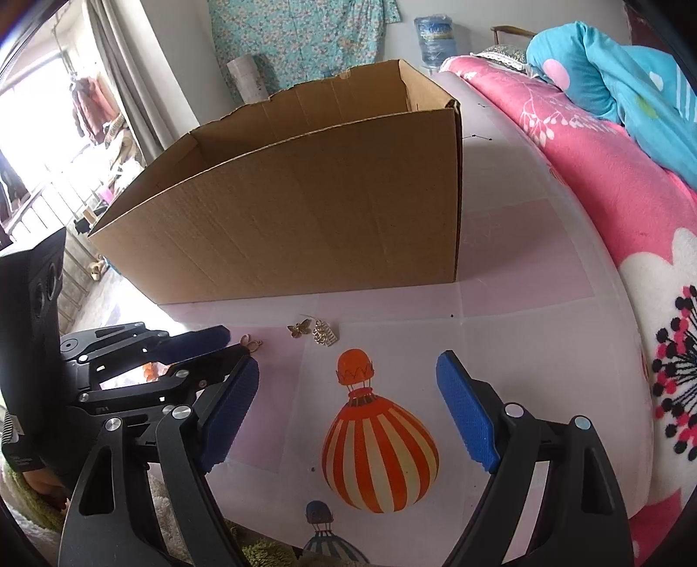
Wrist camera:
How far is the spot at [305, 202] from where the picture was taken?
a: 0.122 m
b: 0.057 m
a
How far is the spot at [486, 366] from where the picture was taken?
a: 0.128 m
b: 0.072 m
a
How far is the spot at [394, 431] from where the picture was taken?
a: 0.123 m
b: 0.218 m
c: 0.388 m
a
